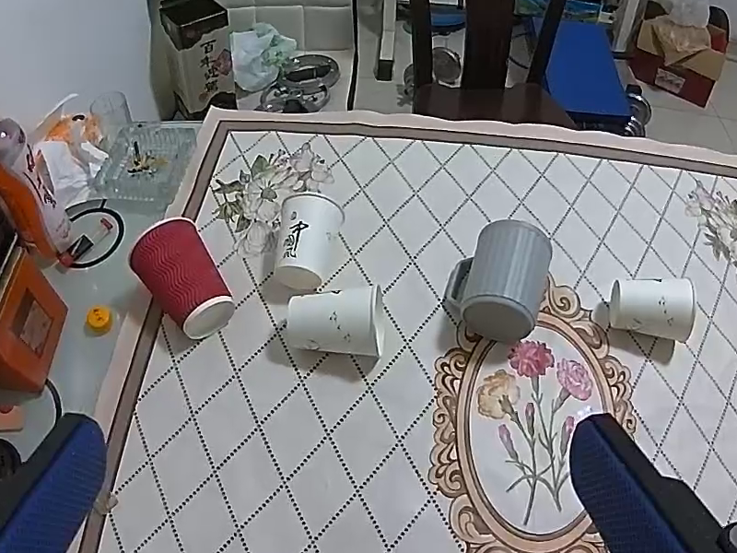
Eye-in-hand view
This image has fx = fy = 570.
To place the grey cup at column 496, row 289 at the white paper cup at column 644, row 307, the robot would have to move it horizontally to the right in the image.
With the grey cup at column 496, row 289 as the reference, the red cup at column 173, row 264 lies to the left in the picture.
